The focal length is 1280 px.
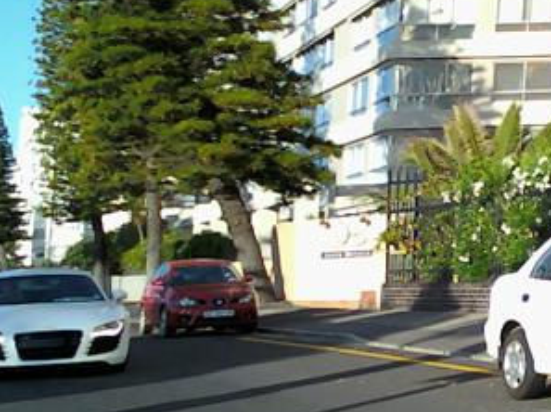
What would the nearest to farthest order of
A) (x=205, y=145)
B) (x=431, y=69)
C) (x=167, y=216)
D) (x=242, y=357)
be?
(x=242, y=357) < (x=205, y=145) < (x=431, y=69) < (x=167, y=216)

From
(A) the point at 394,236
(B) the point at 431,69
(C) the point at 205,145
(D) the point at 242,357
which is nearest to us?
(D) the point at 242,357

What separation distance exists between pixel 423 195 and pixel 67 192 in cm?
3261

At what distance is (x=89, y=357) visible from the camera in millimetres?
14373

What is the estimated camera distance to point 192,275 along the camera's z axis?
24783 millimetres

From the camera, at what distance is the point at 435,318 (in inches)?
963

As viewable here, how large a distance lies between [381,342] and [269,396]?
8.01m

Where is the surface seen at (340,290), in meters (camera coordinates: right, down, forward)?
(2.01, 2.61, 39.35)

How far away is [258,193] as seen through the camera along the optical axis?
6282 centimetres

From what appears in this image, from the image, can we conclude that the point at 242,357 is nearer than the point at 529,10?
Yes

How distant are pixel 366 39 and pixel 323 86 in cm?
529

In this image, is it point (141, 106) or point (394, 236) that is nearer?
point (394, 236)

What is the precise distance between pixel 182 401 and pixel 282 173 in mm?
24027

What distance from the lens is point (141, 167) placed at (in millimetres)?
37324

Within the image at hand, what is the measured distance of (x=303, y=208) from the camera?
187 feet

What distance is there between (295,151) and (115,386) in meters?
24.4

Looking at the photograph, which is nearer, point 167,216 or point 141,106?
point 141,106

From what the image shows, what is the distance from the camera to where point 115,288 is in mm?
63076

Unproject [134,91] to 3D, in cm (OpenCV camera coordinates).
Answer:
(-390, -316, 3563)

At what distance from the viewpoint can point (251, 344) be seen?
20.7 metres

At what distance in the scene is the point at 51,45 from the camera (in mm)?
51329

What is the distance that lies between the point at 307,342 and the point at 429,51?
25.9 meters

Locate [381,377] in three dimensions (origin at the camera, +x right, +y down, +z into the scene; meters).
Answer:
(1.18, 1.91, 14.13)
